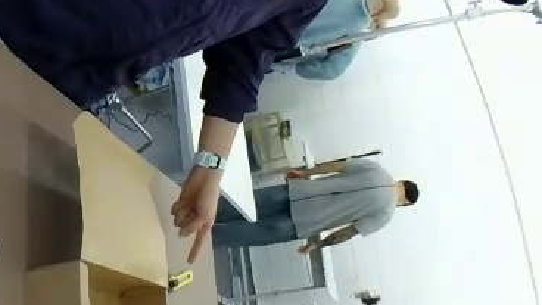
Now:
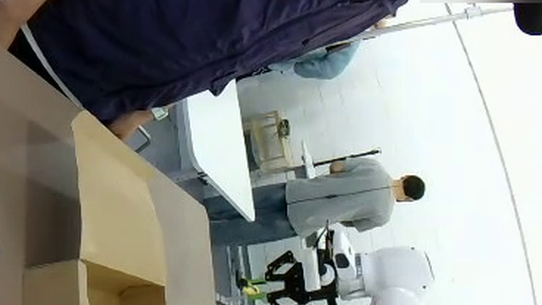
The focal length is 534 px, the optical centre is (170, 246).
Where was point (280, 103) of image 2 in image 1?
[281, 104]
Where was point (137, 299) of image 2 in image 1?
[139, 301]
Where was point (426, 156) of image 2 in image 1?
[426, 157]
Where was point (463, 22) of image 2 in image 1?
[464, 23]
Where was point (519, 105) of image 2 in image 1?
[520, 105]
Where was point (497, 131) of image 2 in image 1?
[498, 132]
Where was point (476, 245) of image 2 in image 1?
[478, 246]
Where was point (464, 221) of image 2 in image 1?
[466, 222]
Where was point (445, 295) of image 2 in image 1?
[447, 296]
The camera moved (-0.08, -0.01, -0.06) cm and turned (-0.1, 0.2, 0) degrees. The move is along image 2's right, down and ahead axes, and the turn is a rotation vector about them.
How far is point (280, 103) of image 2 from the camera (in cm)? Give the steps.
In image 1: (281, 104)
Lens distortion: small
Without the rotation = (281, 104) rotated by (0.1, -0.2, 0) degrees = (279, 103)
Shift in x = 279 - 280 = -1 px, too small to triangulate
Estimated depth ≈ 472.6 cm
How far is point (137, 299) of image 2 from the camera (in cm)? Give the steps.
In image 1: (139, 301)
Lens distortion: small
Without the rotation = (139, 301) rotated by (0.1, -0.2, 0) degrees = (137, 300)
Shift in y = 300 - 299 = 1 px, too small to triangulate
Estimated depth ≈ 83.4 cm
